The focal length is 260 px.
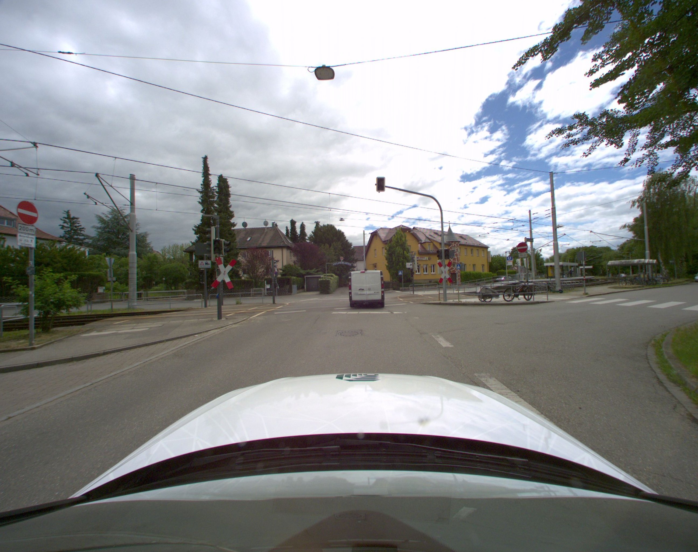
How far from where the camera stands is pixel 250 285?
31195 mm

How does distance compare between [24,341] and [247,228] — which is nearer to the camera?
[24,341]

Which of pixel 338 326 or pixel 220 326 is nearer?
pixel 338 326

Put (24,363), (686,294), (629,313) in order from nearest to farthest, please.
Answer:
(24,363) → (629,313) → (686,294)

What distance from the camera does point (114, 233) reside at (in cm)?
4370

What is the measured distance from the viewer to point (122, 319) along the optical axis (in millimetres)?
11072

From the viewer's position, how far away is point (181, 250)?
51106 millimetres

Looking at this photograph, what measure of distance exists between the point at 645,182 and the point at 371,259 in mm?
41319

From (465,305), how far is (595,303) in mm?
6383

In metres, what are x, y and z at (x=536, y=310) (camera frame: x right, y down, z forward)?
(7.81, 1.52, 11.16)

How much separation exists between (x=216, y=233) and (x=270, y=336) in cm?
2580

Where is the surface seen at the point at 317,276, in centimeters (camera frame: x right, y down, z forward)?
(-541, 26, 3930)

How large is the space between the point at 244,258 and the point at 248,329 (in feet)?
99.2

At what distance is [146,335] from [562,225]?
25.5m

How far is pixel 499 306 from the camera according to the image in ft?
42.8

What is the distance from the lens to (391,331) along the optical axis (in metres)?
7.32

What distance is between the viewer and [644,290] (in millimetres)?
21868

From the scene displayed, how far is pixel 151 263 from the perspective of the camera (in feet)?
136

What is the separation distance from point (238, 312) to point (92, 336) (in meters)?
5.19

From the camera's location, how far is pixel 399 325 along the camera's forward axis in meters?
8.36

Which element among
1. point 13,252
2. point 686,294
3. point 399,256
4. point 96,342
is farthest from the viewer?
point 399,256

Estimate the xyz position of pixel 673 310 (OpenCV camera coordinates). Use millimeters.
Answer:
(12656, 1423, 10344)

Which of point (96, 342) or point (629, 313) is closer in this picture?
point (96, 342)
